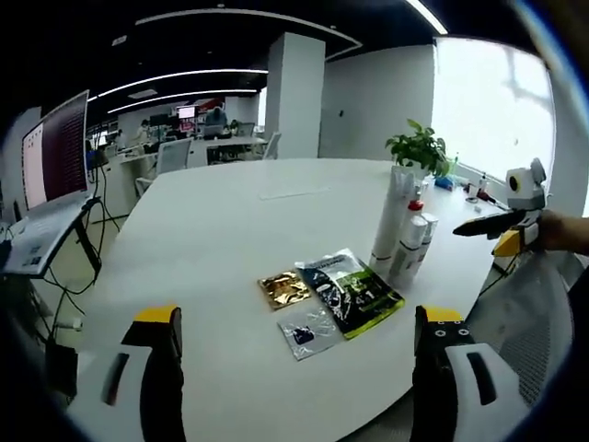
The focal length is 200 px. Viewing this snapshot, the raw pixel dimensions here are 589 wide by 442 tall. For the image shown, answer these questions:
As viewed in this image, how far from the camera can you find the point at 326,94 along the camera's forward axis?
10.906ft

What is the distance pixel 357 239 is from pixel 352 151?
3149 mm

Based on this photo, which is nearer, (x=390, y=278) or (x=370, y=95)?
(x=390, y=278)

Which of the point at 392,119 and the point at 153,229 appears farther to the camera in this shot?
the point at 392,119

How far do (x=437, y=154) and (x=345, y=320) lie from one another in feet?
3.317

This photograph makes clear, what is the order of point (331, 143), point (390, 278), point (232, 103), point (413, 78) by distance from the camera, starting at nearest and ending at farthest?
point (390, 278), point (413, 78), point (331, 143), point (232, 103)

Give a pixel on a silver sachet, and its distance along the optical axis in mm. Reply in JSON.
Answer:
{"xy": [308, 330], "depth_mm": 221}

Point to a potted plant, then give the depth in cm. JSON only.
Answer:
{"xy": [421, 147], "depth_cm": 82.4}

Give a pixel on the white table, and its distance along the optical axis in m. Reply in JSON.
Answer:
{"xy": [230, 230], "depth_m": 0.422}

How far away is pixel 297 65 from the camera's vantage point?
229.8 cm

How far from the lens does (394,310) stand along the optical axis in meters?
0.244

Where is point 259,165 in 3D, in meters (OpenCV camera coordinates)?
(-0.208, -0.305, 1.017)

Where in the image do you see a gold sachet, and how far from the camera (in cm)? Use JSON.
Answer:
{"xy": [284, 289], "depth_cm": 28.3}

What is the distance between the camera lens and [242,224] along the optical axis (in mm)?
450

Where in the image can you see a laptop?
[41,189]

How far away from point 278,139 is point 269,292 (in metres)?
2.008

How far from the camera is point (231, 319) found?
0.741 ft

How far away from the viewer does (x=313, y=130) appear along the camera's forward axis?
2943 millimetres

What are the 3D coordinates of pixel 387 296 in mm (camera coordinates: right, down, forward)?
(140, 118, 266)

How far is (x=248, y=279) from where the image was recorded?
0.297 metres

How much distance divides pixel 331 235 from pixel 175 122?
5.249 m

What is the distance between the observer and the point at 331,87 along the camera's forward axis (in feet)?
10.344

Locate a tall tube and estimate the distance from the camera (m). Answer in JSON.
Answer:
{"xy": [391, 207], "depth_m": 0.263}
